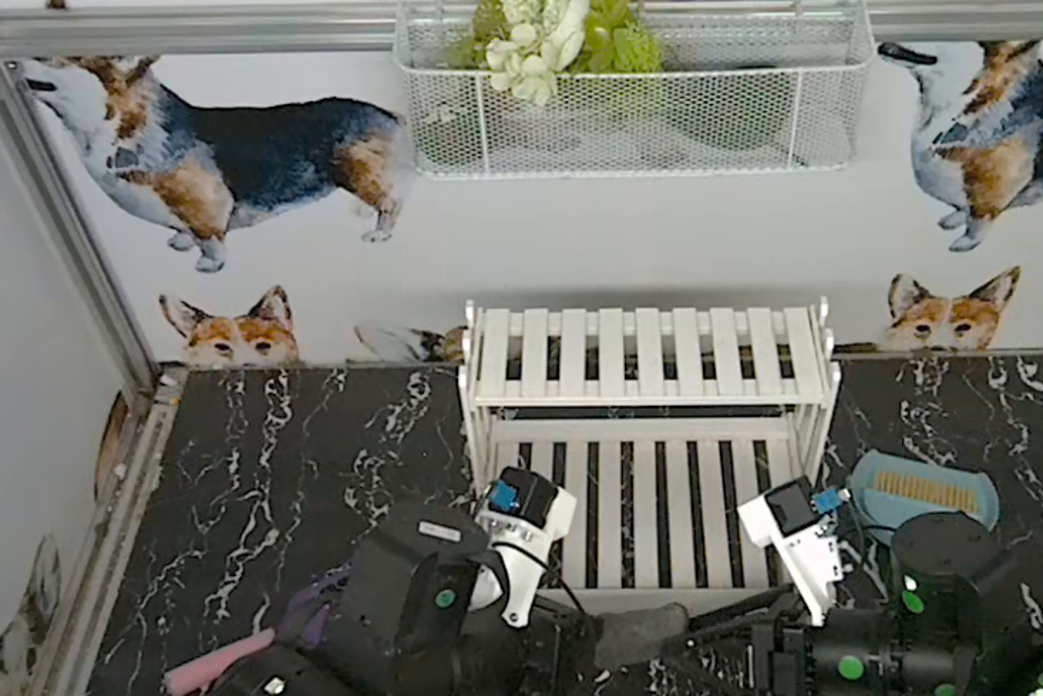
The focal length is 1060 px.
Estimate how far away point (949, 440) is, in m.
1.172
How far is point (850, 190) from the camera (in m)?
1.120
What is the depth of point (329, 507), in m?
1.115
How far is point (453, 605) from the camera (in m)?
0.564
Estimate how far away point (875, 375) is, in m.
1.238
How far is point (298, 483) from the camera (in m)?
1.144
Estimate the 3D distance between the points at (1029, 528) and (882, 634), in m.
0.501
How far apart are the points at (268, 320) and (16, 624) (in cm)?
42.0
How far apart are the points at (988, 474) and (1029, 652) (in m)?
0.513
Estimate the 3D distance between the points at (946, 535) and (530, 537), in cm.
25.0
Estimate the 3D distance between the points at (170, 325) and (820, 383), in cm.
78.7
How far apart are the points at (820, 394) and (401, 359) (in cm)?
61.5
